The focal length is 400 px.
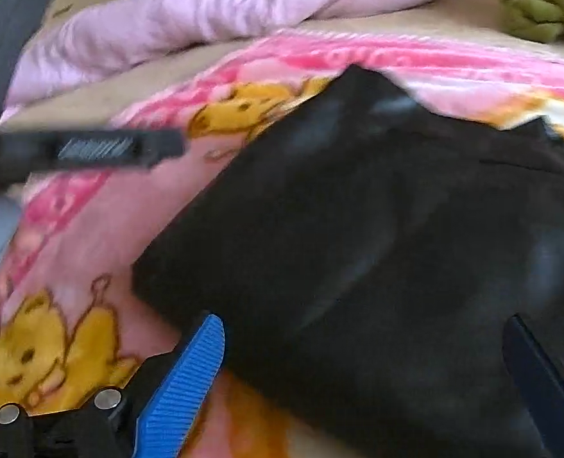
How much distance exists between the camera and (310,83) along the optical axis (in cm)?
46.8

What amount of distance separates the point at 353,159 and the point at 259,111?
20.4 cm

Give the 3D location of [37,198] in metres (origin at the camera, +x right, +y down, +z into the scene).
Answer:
(-0.281, -0.030, 0.384)

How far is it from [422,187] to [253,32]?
66.1 centimetres

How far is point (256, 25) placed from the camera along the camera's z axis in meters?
0.727

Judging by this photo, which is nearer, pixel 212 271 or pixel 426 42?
pixel 212 271

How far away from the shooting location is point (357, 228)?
0.677 feet

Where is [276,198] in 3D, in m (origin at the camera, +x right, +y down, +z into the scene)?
(-0.004, -0.018, 0.232)

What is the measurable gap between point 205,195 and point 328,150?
8.5 centimetres

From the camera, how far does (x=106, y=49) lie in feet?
2.355

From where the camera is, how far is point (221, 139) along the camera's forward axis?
395 millimetres

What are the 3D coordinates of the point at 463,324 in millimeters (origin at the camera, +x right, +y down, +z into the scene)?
(79, 43, 158)

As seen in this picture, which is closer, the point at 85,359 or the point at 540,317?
the point at 540,317

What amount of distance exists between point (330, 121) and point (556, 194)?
158 mm

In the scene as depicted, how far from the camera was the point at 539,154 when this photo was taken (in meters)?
0.217

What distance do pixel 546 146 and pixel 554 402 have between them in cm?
22.3

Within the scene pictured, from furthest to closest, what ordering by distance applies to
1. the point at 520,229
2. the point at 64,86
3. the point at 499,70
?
the point at 64,86
the point at 499,70
the point at 520,229

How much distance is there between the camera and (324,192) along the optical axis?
0.746ft

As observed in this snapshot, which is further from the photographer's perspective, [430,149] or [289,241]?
[430,149]

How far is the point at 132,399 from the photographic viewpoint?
0.081 meters

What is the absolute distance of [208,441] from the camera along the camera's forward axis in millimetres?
175

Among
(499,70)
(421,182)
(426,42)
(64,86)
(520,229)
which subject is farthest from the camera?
(64,86)

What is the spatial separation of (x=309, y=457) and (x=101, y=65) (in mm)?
855
